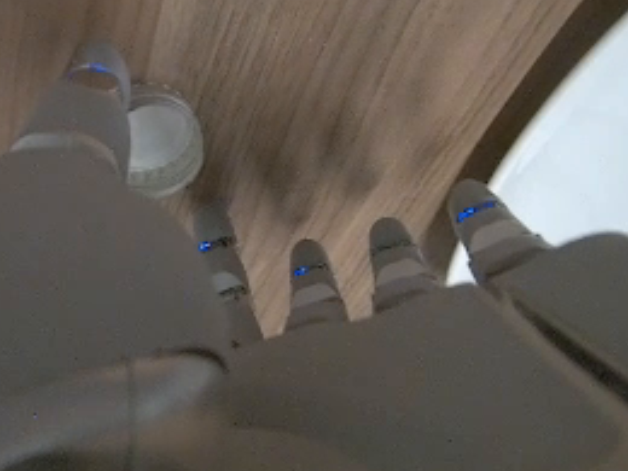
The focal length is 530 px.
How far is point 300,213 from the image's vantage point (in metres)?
0.235

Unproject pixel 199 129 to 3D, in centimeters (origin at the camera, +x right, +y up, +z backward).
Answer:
(-3.7, 3.2, -17.0)

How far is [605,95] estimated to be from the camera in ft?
0.712

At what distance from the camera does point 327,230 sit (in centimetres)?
25.0

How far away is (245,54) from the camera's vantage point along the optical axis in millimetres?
166

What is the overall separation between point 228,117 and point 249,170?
0.089ft

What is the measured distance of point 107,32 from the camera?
0.143 metres

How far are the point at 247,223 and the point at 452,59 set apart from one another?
0.094 m

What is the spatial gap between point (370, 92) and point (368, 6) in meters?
0.033

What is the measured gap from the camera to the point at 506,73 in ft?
0.698

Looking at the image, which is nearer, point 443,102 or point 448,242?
point 443,102

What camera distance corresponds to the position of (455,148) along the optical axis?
0.235 m

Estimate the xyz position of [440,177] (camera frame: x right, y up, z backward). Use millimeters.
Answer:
(49, 23, -246)

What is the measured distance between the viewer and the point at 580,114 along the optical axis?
220mm

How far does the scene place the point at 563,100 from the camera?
0.204m

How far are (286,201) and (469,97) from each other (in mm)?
75

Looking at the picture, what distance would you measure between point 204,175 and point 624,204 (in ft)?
0.608

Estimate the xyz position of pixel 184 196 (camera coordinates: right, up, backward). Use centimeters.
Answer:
(-5.0, 1.4, -20.3)

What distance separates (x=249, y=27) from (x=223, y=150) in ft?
0.153

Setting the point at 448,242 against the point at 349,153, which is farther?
the point at 448,242
